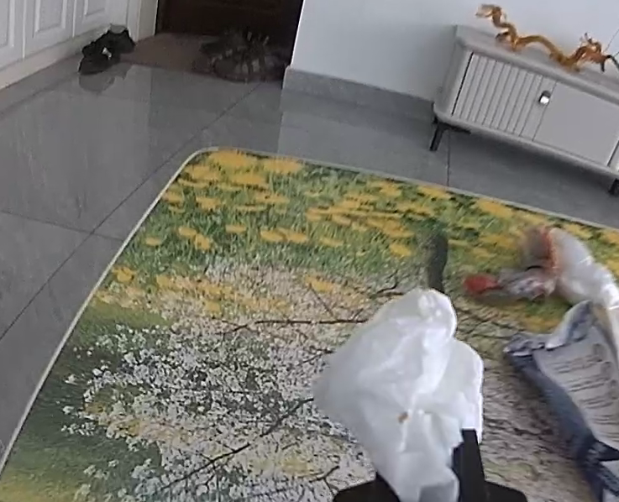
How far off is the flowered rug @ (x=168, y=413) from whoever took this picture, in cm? About 22.7 centimetres.
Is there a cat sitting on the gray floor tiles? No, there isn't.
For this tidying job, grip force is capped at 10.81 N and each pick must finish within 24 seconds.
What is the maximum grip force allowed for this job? The maximum grip force allowed is 10.81 N.
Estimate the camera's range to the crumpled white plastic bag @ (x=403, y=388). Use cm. About 11.5 centimetres.
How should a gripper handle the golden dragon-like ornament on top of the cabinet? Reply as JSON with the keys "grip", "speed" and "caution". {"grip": "gentle, around the thicker part of the body", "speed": "slow", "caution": "avoid pressing on the thin protruding parts"}
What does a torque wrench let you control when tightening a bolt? It lets you control how much turning force is applied to the bolt.
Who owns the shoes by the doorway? Can't tell from the photo.
